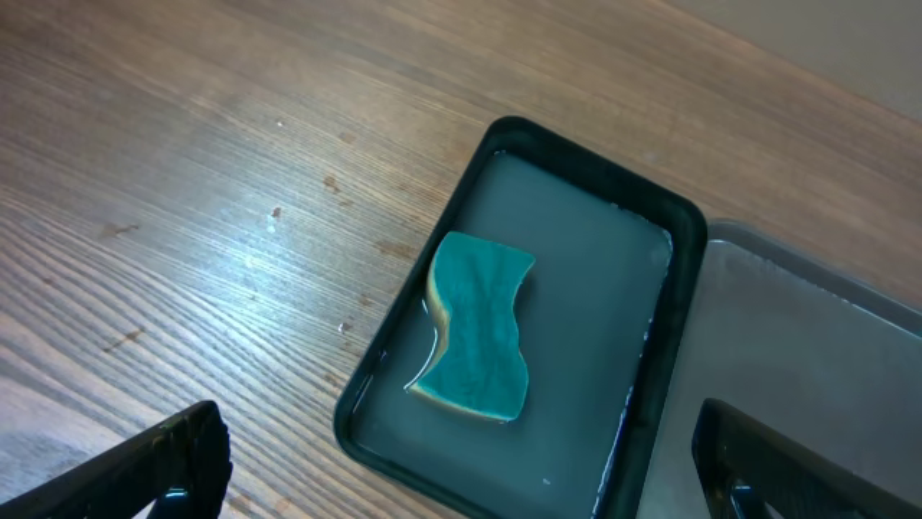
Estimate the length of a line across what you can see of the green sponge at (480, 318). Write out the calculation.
Actual span ≈ 11.5 cm
Endpoints: (461, 412), (496, 242)
Span in pixels = √((496 − 461)² + (412 − 242)²) = 174 px
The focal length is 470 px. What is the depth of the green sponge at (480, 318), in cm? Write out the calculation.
Depth = focal length × actual span / span in pixels = 470 × 11.5 / 174 = 31.1 cm
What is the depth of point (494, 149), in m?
0.385
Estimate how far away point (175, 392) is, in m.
0.289
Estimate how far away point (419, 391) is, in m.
0.291
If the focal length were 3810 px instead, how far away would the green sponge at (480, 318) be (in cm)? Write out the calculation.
Depth = focal length × actual span / span in pixels = 3810 × 11.5 / 174 = 251.8 cm
